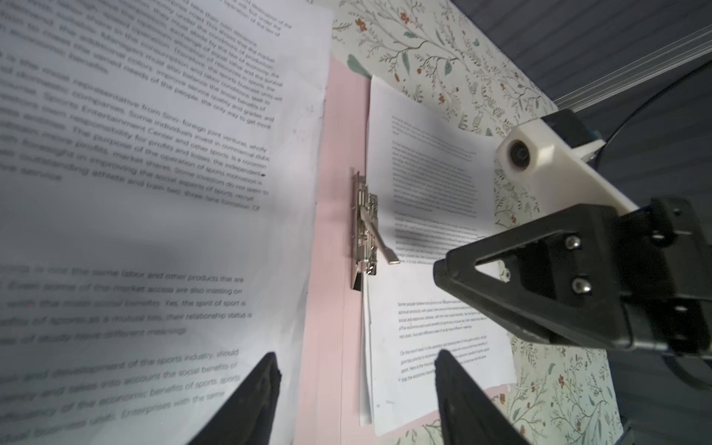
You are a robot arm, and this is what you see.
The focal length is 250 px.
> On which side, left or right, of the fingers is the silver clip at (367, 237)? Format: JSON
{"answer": "right"}
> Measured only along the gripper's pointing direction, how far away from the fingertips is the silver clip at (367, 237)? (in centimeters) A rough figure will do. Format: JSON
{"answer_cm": 12}
